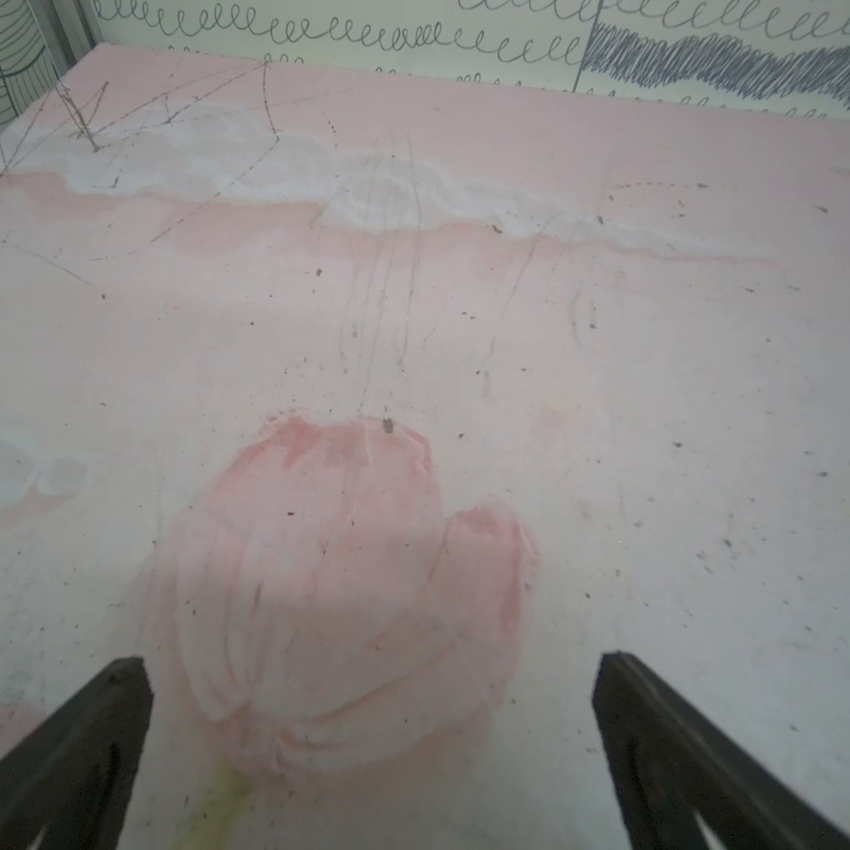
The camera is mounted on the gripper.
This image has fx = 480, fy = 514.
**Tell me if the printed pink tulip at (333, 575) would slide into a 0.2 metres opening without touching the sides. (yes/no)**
yes

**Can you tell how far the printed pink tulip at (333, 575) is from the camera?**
15.0 centimetres

